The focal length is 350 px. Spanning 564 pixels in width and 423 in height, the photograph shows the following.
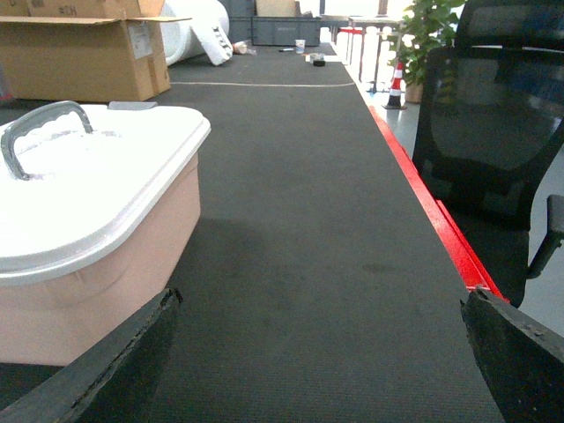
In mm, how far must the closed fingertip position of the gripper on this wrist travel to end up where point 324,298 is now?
314

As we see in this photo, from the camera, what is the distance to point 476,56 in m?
1.189

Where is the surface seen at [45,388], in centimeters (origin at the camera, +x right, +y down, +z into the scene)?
(-4.6, 3.3, 6.7)

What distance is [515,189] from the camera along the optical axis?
3.960 feet

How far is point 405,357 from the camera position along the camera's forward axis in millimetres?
341

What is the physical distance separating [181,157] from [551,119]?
1.205 metres

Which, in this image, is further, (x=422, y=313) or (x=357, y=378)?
(x=422, y=313)

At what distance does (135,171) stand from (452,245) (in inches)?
16.60

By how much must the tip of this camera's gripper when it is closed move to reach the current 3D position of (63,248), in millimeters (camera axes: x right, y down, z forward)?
(-153, -4, 125)

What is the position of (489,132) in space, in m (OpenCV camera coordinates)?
(0.700, -0.298, 1.216)

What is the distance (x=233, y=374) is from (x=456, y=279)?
0.290 m

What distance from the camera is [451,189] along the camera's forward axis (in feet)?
4.419

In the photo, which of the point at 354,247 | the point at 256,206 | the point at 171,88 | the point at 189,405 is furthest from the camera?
the point at 171,88

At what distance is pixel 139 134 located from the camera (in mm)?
401

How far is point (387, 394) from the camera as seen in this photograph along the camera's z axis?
31.0 centimetres

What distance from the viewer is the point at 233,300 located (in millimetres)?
401

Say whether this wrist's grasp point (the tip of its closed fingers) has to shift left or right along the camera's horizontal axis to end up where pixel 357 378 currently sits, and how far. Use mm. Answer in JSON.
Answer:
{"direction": "right", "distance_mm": 55}

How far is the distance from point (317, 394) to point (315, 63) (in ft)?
6.309

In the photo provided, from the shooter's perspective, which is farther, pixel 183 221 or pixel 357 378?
pixel 183 221

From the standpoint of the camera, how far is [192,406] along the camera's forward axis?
0.990ft

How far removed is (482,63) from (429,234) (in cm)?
96.9

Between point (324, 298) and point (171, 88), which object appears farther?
point (171, 88)

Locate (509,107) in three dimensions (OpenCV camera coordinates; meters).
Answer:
(0.737, -0.369, 1.161)

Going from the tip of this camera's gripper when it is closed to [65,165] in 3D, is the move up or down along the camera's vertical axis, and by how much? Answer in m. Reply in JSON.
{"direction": "up", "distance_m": 0.073}

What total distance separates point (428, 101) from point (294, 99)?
0.511m

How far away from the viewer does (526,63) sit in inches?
43.76

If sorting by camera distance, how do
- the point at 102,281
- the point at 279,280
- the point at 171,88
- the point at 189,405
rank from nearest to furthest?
the point at 102,281, the point at 189,405, the point at 279,280, the point at 171,88
